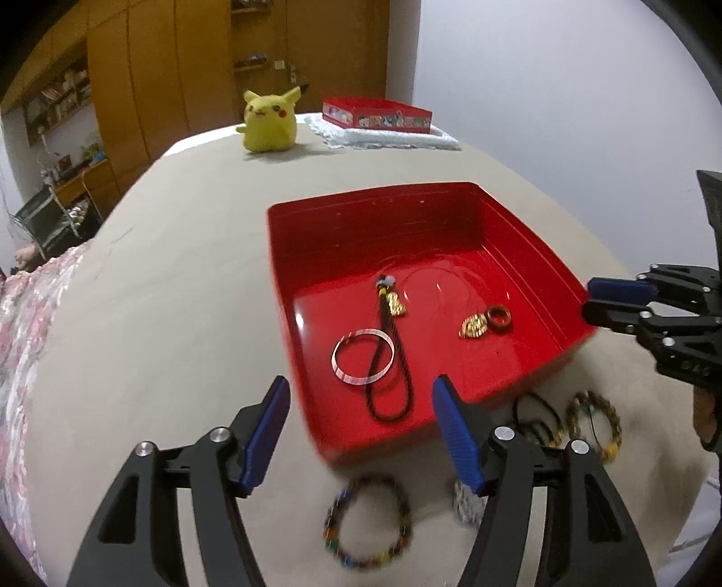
[request] Check the photo: how much farther is the point at (397, 72) than the point at (332, 468)? Roughly is fine. Tell me briefly.
[reply] 1595 millimetres behind.
[request] Find the depth of the point at (462, 268). Roughly is fine. Tell me briefly.
[reply] It's 299 millimetres away.
[request] What distance is the point at (496, 282) from the camera at? Roughly is fine. Tell me briefly.
[reply] It's 287 millimetres away.
[request] When you look at this photo, can you tell me which of the two, the point at (177, 111) or the point at (510, 239), is positioned farther away from the camera that took it? Tell me briefly.
[reply] The point at (177, 111) is farther.
[request] From this vantage point, how far off is the point at (400, 466)? Roughly is fine. Tell me briefly.
[reply] I'd estimate 168 millimetres.
